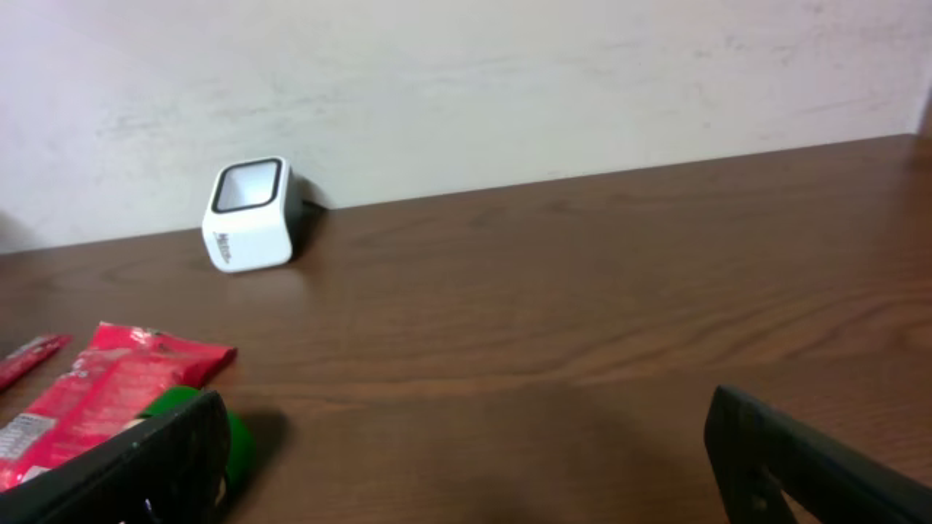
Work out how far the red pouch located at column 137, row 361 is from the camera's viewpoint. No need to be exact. 340 mm
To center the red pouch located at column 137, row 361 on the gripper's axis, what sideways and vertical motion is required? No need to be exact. Left 237 mm, down 137 mm
